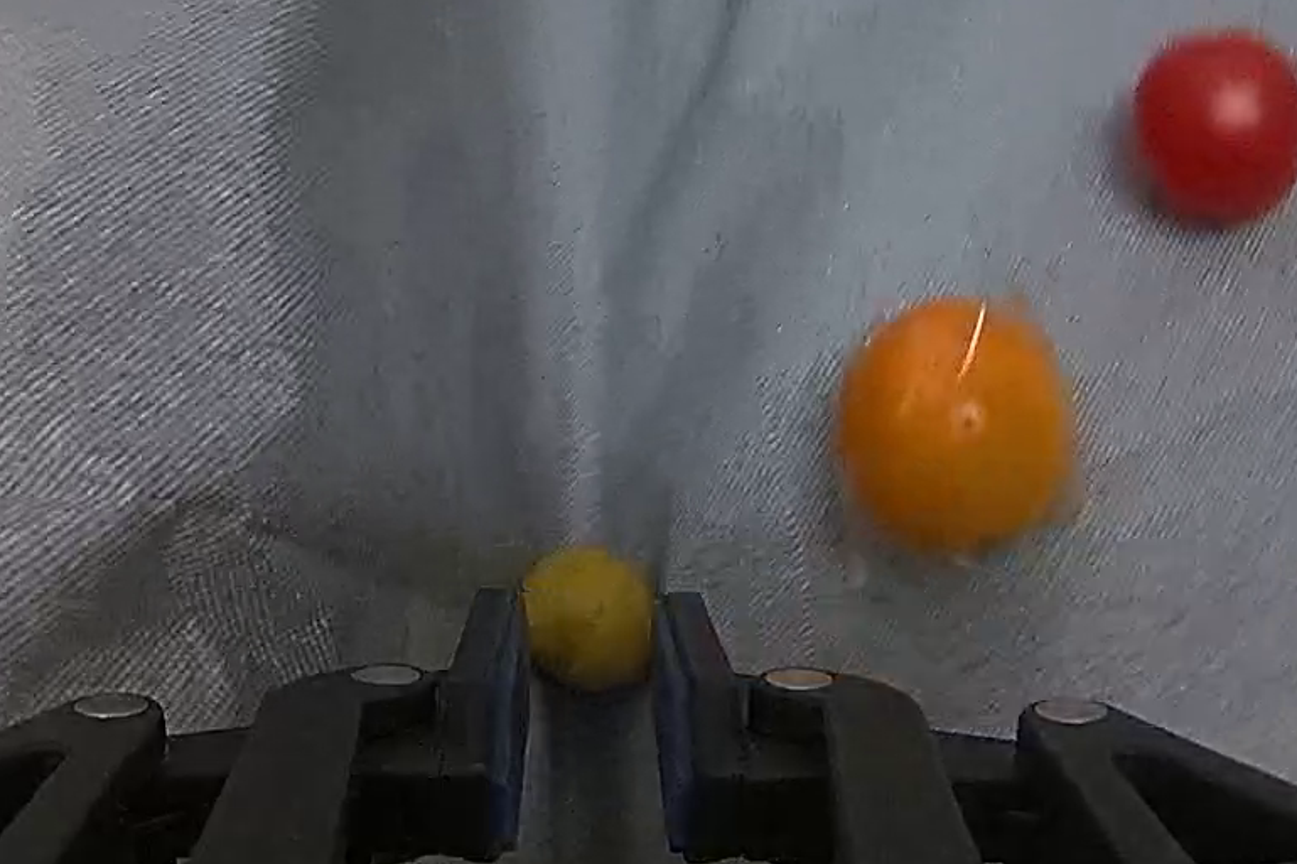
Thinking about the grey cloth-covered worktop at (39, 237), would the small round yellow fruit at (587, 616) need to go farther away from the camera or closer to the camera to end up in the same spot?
Closer

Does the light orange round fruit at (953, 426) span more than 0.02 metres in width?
Yep

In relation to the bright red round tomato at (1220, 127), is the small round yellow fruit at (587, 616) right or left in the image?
Left

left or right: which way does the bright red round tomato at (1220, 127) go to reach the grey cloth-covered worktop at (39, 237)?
Left

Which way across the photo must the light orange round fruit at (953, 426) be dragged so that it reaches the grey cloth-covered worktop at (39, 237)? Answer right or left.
Left

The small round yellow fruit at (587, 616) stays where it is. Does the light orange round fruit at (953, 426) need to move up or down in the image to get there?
Down

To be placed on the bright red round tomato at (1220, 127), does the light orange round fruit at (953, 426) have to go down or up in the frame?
Up

